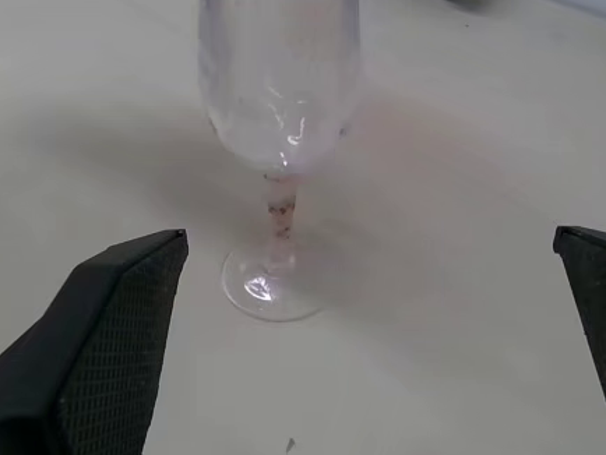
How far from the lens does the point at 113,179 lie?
0.368 m

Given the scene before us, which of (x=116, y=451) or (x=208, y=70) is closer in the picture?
(x=116, y=451)

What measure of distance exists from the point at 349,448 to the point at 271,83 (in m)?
0.158

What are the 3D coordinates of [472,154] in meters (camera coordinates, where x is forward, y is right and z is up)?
(0.406, 0.127, 0.055)

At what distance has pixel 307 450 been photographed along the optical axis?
24.0 centimetres

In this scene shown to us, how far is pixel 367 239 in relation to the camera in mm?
335

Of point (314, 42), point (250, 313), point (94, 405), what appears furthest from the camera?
point (250, 313)

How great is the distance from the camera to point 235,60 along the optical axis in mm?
212

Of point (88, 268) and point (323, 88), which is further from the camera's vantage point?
point (323, 88)

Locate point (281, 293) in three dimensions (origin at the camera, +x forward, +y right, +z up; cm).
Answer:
(30.2, -1.1, -3.6)

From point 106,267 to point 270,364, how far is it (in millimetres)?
202

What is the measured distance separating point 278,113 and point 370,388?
135 millimetres

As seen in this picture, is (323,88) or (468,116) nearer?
(323,88)

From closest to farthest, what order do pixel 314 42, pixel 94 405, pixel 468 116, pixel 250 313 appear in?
pixel 94 405 < pixel 314 42 < pixel 250 313 < pixel 468 116

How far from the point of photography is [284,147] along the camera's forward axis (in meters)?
0.233

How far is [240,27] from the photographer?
0.203m

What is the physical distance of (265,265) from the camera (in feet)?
1.037

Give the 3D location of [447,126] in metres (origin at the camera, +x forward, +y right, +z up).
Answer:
(0.432, 0.116, 0.081)

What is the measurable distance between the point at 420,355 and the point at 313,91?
0.143 metres

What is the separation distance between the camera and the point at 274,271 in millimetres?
313

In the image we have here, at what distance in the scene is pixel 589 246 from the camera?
9.2cm

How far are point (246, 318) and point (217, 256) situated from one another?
0.158 feet
